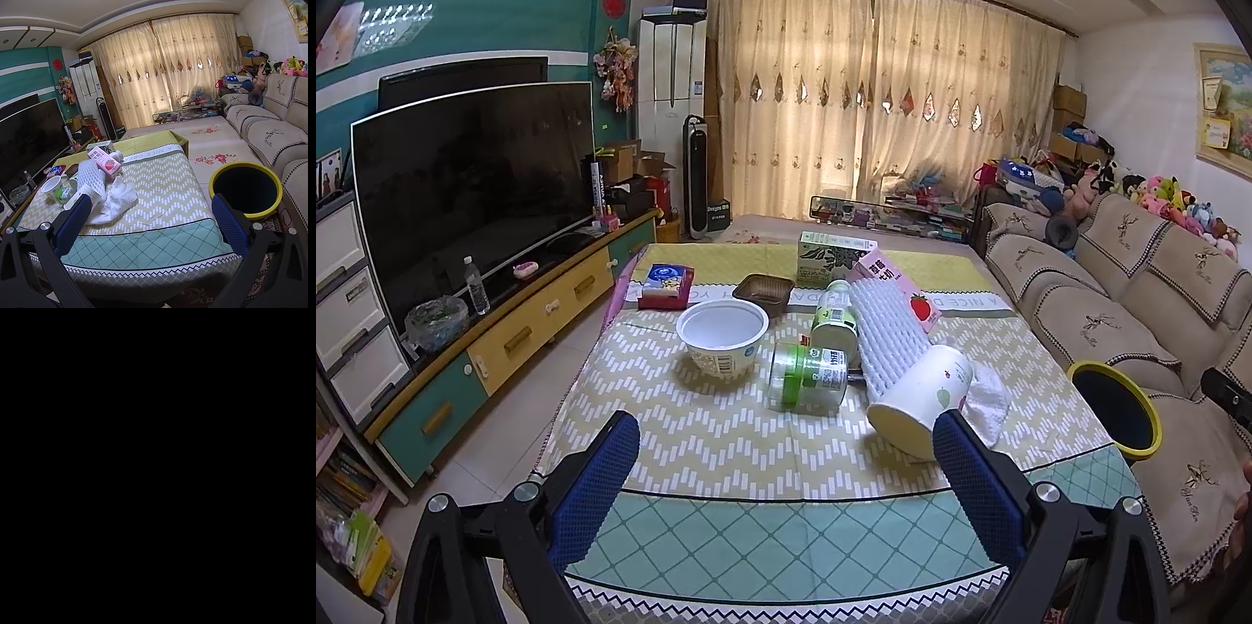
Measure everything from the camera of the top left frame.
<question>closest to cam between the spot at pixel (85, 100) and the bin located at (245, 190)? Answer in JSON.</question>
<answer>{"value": "bin located at (245, 190)"}</answer>
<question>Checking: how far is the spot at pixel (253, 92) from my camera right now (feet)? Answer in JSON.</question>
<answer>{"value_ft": 5.4}</answer>
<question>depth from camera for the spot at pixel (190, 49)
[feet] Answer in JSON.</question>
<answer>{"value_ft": 7.3}</answer>
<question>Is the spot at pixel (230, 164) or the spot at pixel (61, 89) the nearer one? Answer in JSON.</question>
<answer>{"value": "spot at pixel (230, 164)"}</answer>
